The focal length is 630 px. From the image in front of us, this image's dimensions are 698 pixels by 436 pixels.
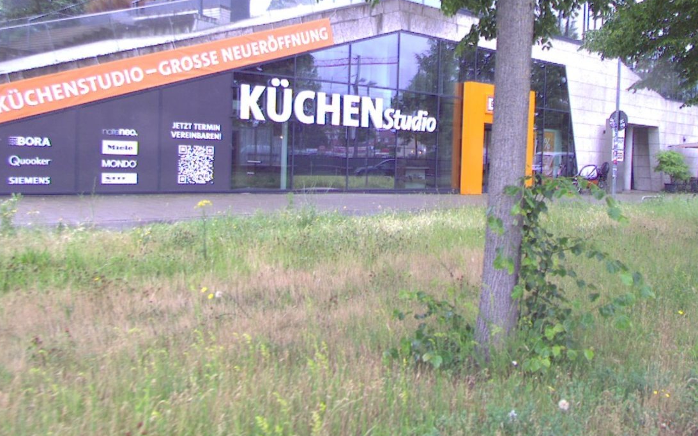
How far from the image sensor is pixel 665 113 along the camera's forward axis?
3328cm

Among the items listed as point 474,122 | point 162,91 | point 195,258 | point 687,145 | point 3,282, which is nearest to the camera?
point 3,282

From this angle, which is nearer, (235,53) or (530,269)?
(530,269)

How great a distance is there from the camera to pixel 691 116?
3552 cm

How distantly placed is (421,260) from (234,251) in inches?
85.9

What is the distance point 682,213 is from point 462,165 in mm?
9792

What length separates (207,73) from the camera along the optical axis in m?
17.2

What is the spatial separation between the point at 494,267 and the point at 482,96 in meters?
17.2

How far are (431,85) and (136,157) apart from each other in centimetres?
2734

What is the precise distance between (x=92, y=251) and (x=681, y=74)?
1249 cm

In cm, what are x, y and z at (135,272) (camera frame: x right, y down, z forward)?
(-205, 50, 622)

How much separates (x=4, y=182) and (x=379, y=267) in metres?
11.5

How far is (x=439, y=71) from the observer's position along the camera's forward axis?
131 ft

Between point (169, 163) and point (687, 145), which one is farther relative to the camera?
point (687, 145)

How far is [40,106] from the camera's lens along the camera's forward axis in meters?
14.9

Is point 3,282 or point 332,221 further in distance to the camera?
point 332,221

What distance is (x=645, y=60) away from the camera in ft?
44.2

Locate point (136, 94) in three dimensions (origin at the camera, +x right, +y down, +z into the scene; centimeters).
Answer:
(-539, -303, 1613)

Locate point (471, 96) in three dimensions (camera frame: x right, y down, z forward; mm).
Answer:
(4477, -4261, 22769)

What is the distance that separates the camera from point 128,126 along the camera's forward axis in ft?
52.7

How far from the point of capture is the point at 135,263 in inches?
254

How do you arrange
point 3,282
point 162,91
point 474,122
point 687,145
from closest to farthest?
1. point 3,282
2. point 162,91
3. point 474,122
4. point 687,145

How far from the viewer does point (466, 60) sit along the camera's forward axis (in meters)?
40.1
